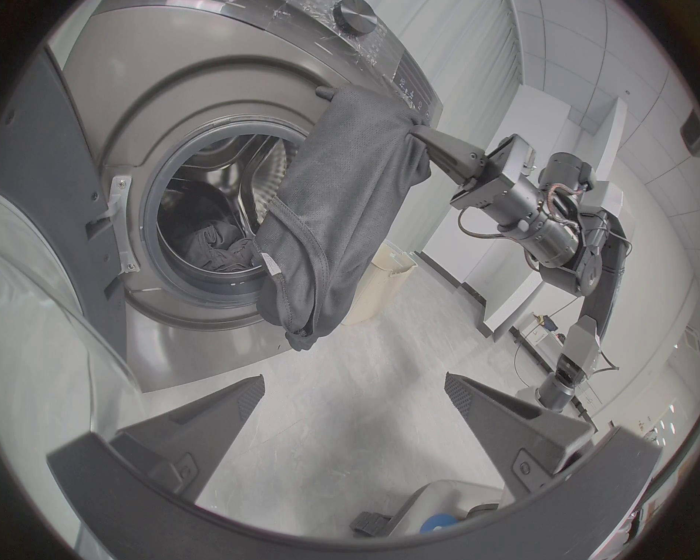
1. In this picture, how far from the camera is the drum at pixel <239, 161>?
0.398 meters.
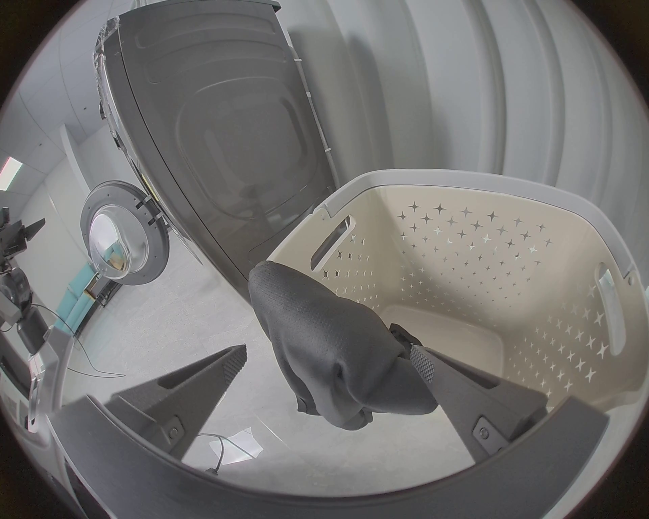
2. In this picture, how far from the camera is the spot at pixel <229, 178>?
0.257 meters.
